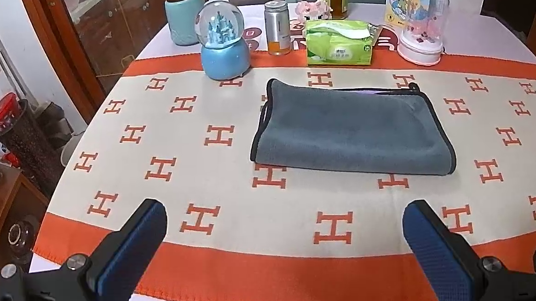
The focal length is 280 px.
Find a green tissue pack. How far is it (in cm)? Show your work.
Location: (333, 42)
Endpoints: (305, 42), (374, 42)
Apparent span = 374 - 305 = 69 px
Real span ≈ 13.7 cm
Distance = focal length · real span / apparent span = 280 · 13.7 / 69 = 55.6 cm
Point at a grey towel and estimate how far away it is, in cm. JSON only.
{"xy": [389, 131], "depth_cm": 41.7}
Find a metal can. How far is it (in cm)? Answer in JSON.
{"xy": [277, 10], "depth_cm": 55.1}
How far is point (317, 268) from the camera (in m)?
0.296
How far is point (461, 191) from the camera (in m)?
0.343
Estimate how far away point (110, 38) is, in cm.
103.2
